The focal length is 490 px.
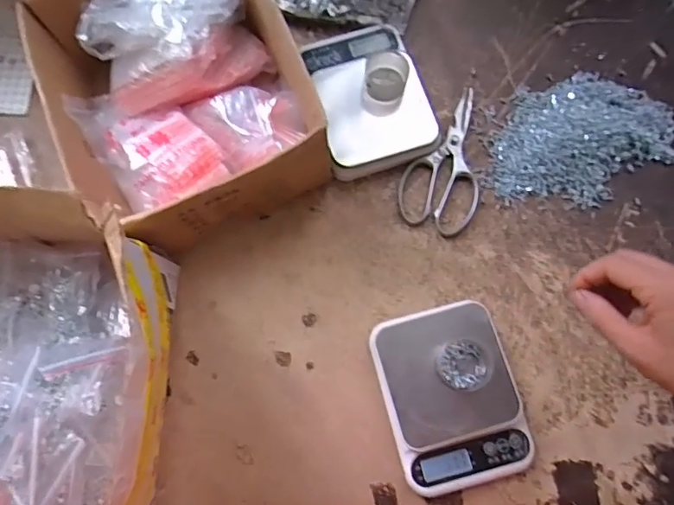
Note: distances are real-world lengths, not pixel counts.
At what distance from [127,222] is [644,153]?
2.091 feet

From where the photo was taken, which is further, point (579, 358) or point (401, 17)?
point (401, 17)

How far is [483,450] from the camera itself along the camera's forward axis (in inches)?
21.11

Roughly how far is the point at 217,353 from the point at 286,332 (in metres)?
0.086

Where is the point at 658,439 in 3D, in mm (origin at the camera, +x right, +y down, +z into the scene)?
(367, 213, 553)

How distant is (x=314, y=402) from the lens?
22.28 inches

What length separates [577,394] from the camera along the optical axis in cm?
56.6

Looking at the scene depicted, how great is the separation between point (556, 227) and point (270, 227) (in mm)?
363

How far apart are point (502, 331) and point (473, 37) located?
414 millimetres

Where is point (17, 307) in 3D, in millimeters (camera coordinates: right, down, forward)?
(-326, 56, 496)

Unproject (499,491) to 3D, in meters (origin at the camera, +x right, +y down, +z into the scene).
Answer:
(0.183, 0.268, 0.544)

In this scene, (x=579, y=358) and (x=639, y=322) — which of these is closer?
(x=639, y=322)

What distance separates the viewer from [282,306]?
0.594m

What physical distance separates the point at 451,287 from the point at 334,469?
25.3cm

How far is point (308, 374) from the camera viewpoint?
57.2 centimetres

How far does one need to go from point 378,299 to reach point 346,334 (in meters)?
0.057

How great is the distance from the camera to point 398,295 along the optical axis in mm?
594

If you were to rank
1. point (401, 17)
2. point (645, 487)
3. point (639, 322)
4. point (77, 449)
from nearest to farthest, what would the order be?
point (639, 322) → point (77, 449) → point (645, 487) → point (401, 17)

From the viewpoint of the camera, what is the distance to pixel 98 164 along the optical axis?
0.573m

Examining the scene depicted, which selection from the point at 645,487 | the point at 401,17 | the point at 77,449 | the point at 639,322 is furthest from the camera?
the point at 401,17

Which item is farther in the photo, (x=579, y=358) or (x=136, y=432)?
(x=579, y=358)

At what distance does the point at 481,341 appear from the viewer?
0.538 m

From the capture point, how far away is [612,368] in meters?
0.575
